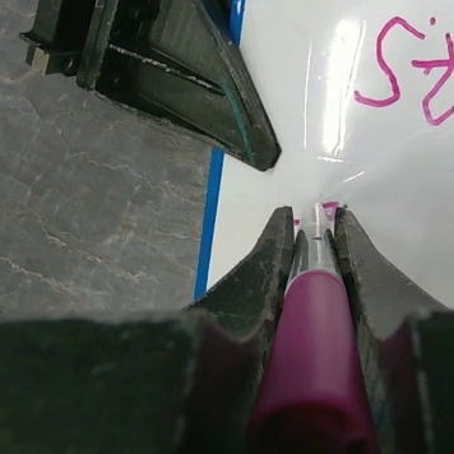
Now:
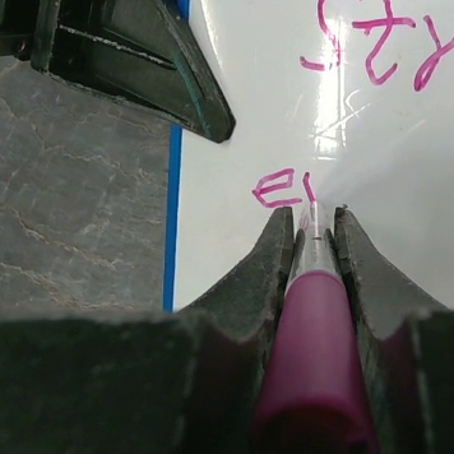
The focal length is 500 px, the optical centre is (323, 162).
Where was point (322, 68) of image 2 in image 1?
[376, 104]
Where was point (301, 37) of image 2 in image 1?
[356, 71]
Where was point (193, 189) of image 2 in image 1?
[231, 214]
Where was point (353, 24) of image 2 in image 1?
[413, 63]
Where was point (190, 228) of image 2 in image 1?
[225, 253]
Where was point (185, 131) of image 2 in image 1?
[228, 156]
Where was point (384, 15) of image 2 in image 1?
[446, 56]
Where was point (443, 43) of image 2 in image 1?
out of view
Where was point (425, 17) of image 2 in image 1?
out of view
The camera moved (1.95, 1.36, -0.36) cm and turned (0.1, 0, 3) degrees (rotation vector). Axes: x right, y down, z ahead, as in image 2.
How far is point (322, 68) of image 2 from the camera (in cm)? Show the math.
In image 1: (376, 104)
Lens distortion: small
With the camera's turn undone = (376, 104) rotated by (-0.1, 0, -3) degrees = (373, 102)
Disparity in x = 373 − 322 = 51 px
Pixels from centre = 373 − 323 = 50 px
Depth = (focal length × move right − pixels from centre × move ahead) ÷ disparity = (500 × 1.95 − 50 × (-0.36)) ÷ 51 = (975 − (-18)) ÷ 51 = 993 ÷ 51 = 19.5 cm
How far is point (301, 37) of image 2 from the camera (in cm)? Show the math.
In image 1: (356, 71)
Lens distortion: small
With the camera's turn undone = (356, 71) rotated by (-0.1, 0, -3) degrees = (351, 70)
Disparity in x = 351 − 301 = 50 px
Pixels from centre = 351 − 323 = 28 px
Depth = (focal length × move right − pixels from centre × move ahead) ÷ disparity = (500 × 1.95 − 28 × (-0.36)) ÷ 50 = (975 − (-10.08)) ÷ 50 = 985.08 ÷ 50 = 19.7 cm
